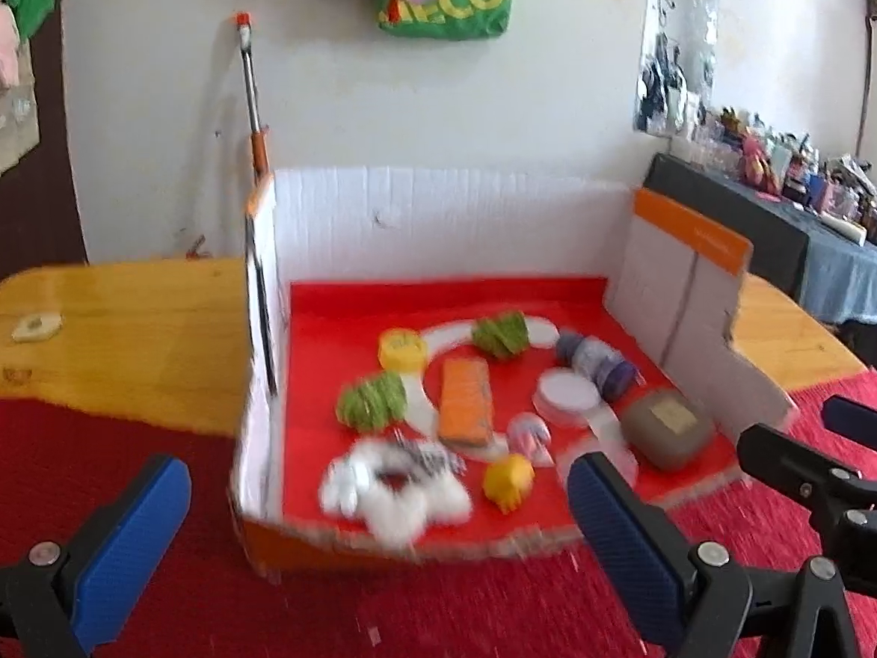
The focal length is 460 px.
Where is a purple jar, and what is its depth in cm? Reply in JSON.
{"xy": [602, 362], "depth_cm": 25.1}
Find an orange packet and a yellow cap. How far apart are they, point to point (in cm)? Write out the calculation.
Orange packet: pixel (465, 401), depth ~ 24.5 cm
Yellow cap: pixel (401, 347), depth ~ 28.0 cm
Gap in the image plane ~ 4.4 cm
Depth gap = 28.0 - 24.5 = 3.5 cm
Distance = sqrt(gap in the image plane**2 + depth gap**2) = sqrt(4.4**2 + 3.5**2) = 5.6 cm
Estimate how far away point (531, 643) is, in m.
0.137
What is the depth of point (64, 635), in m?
0.043
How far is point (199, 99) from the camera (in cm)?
110.1
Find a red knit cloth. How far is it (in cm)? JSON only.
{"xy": [303, 652], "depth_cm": 13.5}
